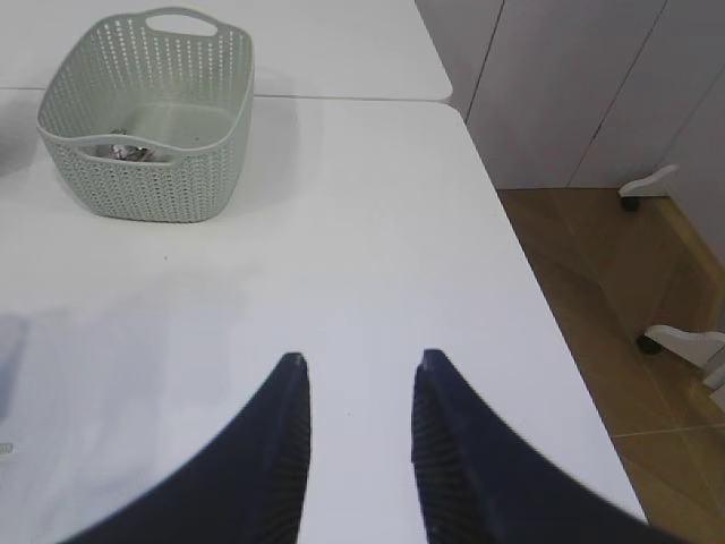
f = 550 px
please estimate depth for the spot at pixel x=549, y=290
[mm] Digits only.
1457
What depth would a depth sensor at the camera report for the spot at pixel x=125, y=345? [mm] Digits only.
404
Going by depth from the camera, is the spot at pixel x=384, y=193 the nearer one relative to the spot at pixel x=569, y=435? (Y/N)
N
